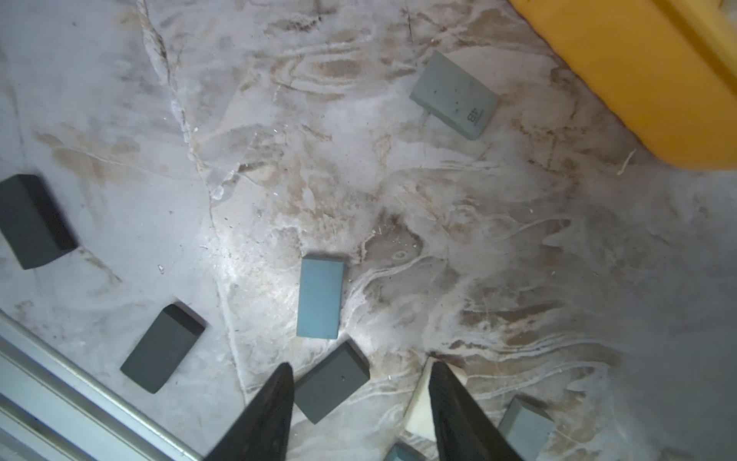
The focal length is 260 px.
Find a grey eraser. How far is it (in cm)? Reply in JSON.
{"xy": [454, 95], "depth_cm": 14.3}
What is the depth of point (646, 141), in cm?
14.9
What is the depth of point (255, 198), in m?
0.154
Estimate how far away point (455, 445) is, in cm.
7.5
